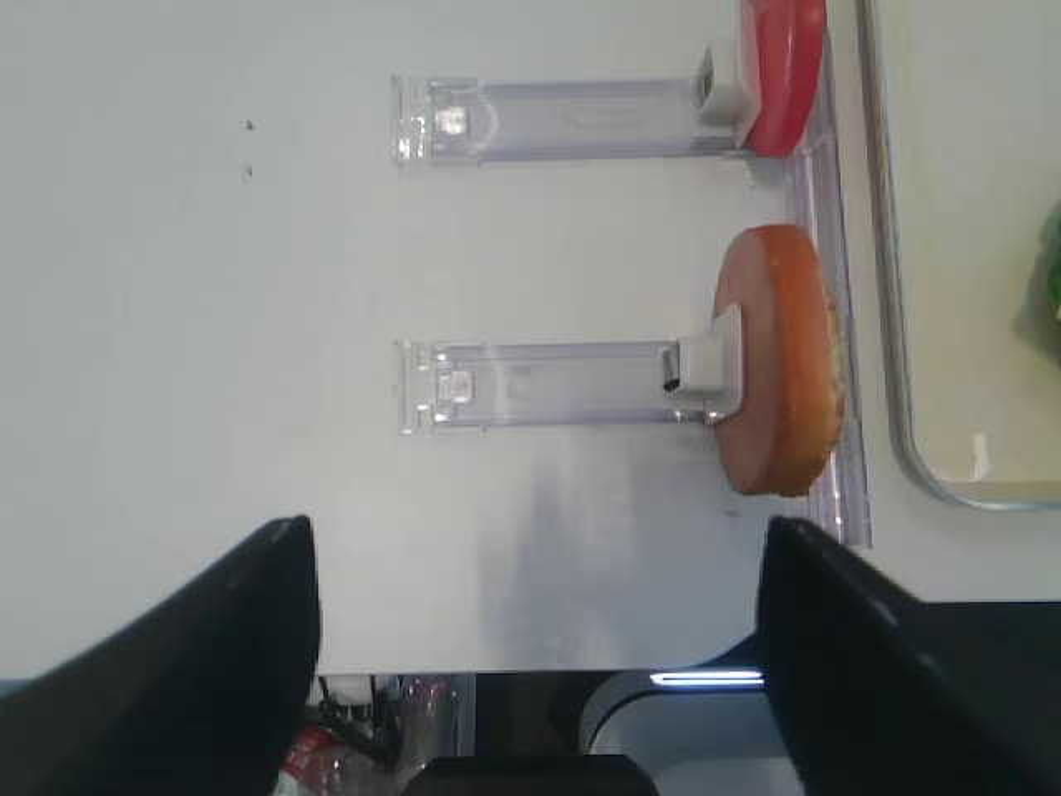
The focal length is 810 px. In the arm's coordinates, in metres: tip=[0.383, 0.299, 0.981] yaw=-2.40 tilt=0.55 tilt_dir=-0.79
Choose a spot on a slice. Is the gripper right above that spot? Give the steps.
Slice: pixel (775, 443)
Where the gripper would land: (543, 519)
Offset right in the picture ~ 0.070 m
Offset up in the picture ~ 0.024 m
Picture right, in the arm's axes = (cos(yaw), sin(yaw)) = (cos(-2.40), sin(-2.40)) = (-0.737, -0.675)
Picture up, in the arm's axes = (-sin(yaw), cos(yaw)) = (0.675, -0.737)
Move = offset right * picture right + offset up * picture up = 0.070 * (-0.737, -0.675) + 0.024 * (0.675, -0.737) = (-0.035, -0.065) m
New position = tip + move = (0.383, 0.299) + (-0.035, -0.065) = (0.348, 0.234) m
Distance to move = sqrt((-0.035)**2 + (-0.065)**2) = 0.074 m
Lined up (within 0.02 m)? 0.074 >= 0.02, so no
